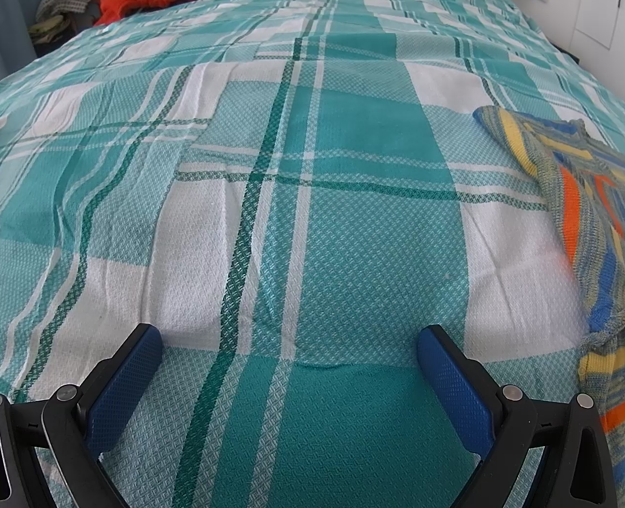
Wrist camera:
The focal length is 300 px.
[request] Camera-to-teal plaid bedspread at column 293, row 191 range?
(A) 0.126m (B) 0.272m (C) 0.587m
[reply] (A) 0.126m
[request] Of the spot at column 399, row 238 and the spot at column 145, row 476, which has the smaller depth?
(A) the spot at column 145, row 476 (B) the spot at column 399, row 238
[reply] (A) the spot at column 145, row 476
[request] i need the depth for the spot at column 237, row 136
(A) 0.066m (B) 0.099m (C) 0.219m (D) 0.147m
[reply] (D) 0.147m
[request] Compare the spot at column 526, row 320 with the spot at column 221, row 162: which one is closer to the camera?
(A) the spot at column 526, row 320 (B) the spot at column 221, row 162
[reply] (A) the spot at column 526, row 320
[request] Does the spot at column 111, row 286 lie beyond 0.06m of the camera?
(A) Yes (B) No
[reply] (A) Yes
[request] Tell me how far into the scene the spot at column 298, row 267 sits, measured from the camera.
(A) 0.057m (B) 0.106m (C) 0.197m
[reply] (B) 0.106m
